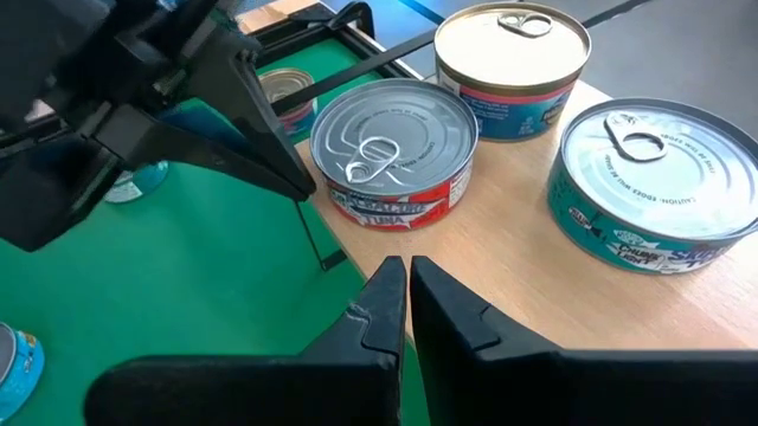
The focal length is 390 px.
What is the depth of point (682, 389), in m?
0.035
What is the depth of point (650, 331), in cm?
15.7
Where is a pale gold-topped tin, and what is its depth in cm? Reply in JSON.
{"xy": [511, 53], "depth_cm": 21.3}
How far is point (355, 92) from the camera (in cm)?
21.7
